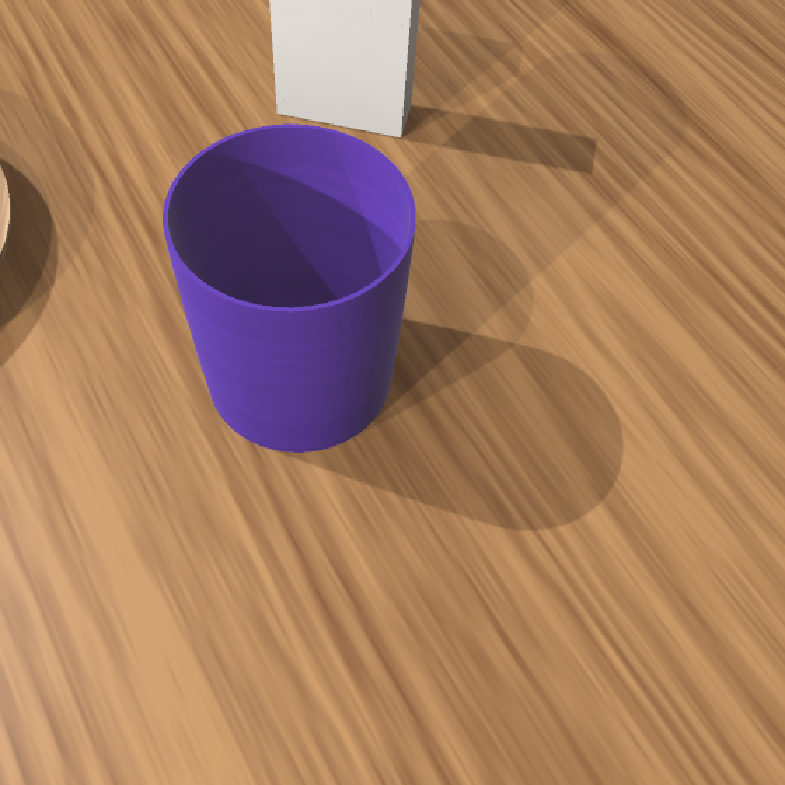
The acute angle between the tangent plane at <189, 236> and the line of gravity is 1 deg.
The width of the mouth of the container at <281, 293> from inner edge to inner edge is 2.4 in.
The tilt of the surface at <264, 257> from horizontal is 88 deg.
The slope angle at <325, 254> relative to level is 88 deg.
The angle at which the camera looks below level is 58 deg.
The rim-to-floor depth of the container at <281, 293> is 2.7 in.
